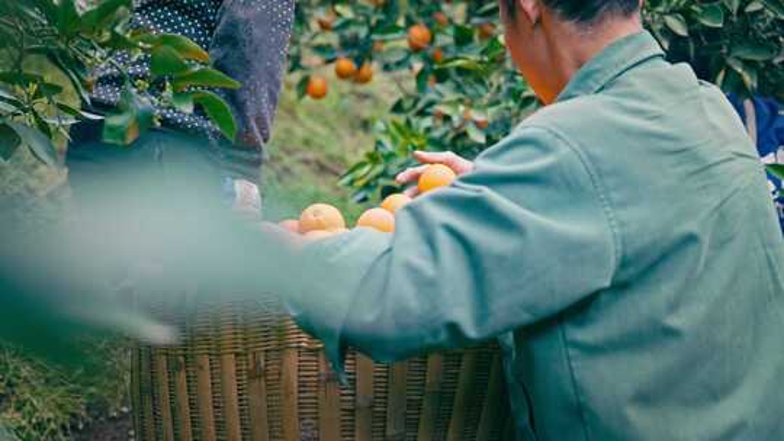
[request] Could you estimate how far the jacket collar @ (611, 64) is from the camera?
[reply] 230.3 cm
